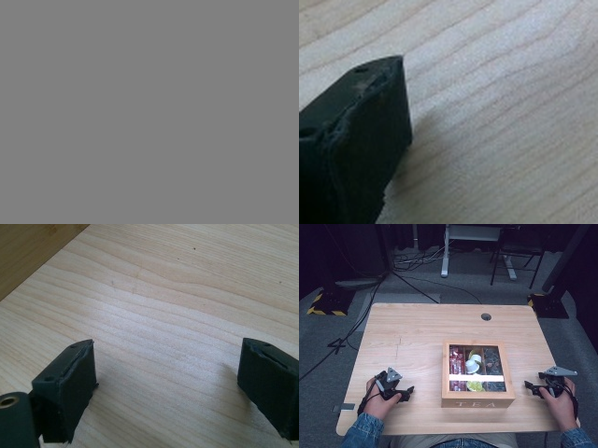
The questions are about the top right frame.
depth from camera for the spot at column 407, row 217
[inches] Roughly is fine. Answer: approximately 4in
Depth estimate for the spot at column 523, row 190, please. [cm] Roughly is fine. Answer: approximately 10cm
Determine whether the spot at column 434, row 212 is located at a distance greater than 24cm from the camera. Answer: no
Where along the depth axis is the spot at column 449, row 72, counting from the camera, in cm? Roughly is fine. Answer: approximately 11cm
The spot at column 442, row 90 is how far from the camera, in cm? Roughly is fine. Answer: approximately 11cm
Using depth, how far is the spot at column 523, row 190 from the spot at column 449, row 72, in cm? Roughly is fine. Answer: approximately 4cm
